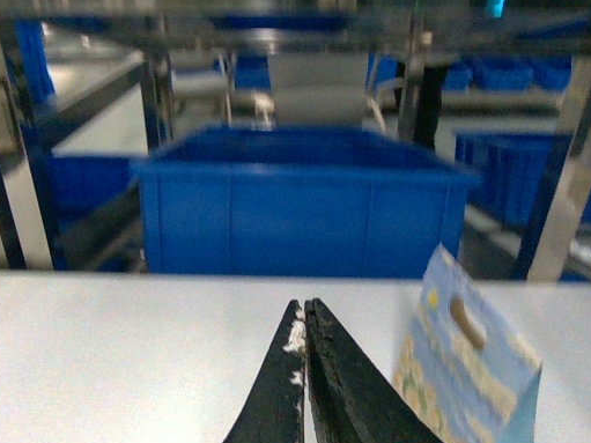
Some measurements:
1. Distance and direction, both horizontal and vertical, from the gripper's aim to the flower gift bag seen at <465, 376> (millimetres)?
132 mm right, 193 mm down
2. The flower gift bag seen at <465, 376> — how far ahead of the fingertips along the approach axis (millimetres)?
141 mm
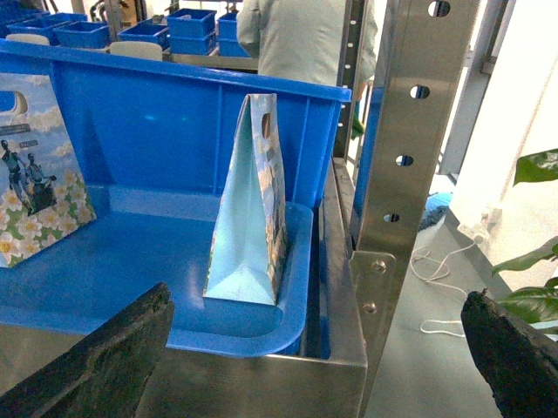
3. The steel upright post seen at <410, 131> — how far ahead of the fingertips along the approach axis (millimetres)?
178 mm
